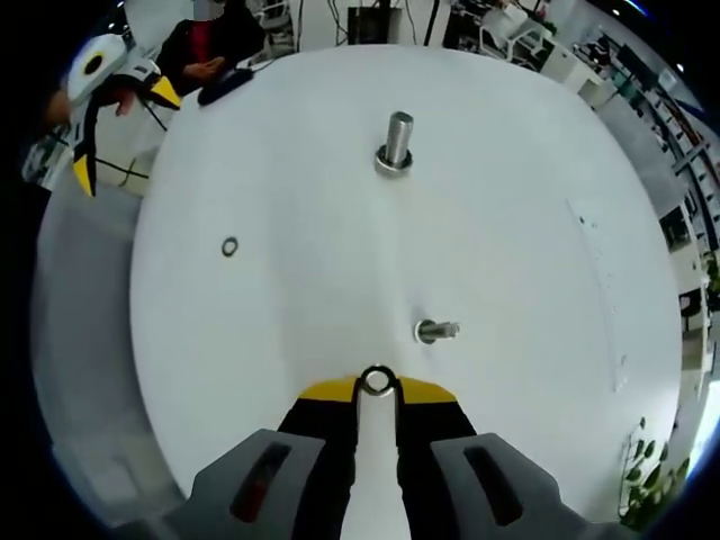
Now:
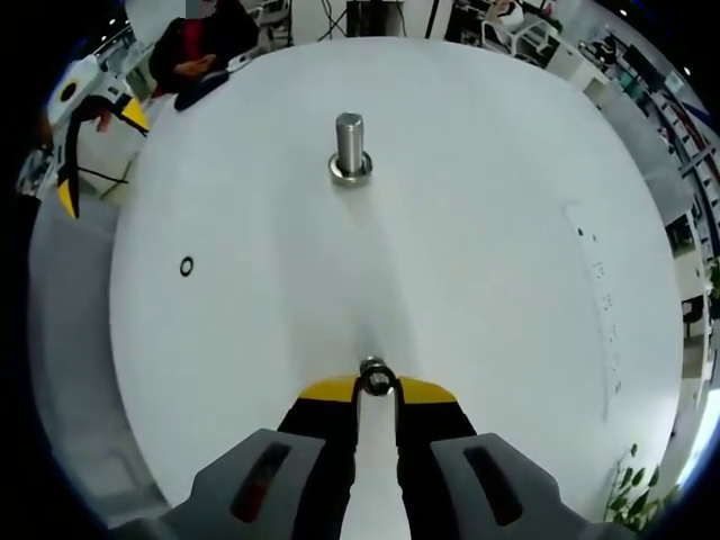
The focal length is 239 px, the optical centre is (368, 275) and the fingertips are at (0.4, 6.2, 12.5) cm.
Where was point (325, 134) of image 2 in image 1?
[361, 132]
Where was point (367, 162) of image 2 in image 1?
[408, 157]
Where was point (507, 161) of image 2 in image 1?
[518, 161]
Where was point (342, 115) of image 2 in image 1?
[396, 113]
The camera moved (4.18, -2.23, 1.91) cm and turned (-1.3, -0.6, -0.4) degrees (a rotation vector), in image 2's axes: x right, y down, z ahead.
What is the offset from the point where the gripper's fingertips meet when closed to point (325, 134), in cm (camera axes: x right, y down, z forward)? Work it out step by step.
Match in image 1: (361, 132)
Lens distortion: too large to triangulate
Depth ≈ 21.2 cm
Right of the camera ≈ -4.4 cm
Down from the camera ≈ -14.5 cm
From the fingertips = (right, down, depth) − fingertips = (-4.4, -14.5, 21.2) − (0.4, 6.2, 12.5) = (-4.8, -20.7, 8.7) cm
Between the fingers? no
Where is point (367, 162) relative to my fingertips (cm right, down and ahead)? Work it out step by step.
Match in image 1: (408, 157)
Lens distortion: too large to triangulate
Depth ≈ 18.3 cm
Right of the camera ≈ -0.1 cm
Down from the camera ≈ -9.4 cm
From the fingertips = (right, down, depth) − fingertips = (-0.1, -9.4, 18.3) − (0.4, 6.2, 12.5) = (-0.5, -15.6, 5.8) cm
Between the fingers? no
